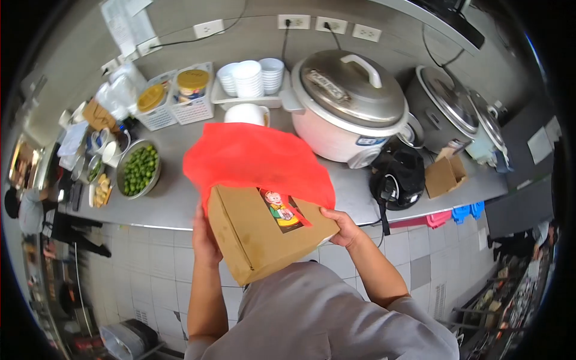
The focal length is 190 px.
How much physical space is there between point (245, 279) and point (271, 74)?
0.688 metres

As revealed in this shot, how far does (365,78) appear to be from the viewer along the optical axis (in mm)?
432

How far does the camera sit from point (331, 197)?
449 mm

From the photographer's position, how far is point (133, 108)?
58.6 cm

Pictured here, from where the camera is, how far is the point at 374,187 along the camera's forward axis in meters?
0.617

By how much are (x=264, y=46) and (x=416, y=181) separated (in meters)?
0.840

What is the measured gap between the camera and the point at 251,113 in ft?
2.094

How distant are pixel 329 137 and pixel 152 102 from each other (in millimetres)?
697

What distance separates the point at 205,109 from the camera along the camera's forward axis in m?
0.660

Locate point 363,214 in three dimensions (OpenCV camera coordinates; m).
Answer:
(0.277, 0.112, 0.600)

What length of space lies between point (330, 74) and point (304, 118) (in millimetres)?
156

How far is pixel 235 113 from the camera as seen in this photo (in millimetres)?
635

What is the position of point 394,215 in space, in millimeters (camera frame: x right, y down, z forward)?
(432, 131, 626)

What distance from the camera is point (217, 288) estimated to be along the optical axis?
355 mm

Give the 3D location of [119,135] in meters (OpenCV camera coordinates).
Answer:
(-0.895, -0.252, 0.677)

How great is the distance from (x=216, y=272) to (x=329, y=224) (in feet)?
0.932

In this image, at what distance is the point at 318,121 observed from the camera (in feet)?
1.562

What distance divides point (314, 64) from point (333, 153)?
0.296 metres
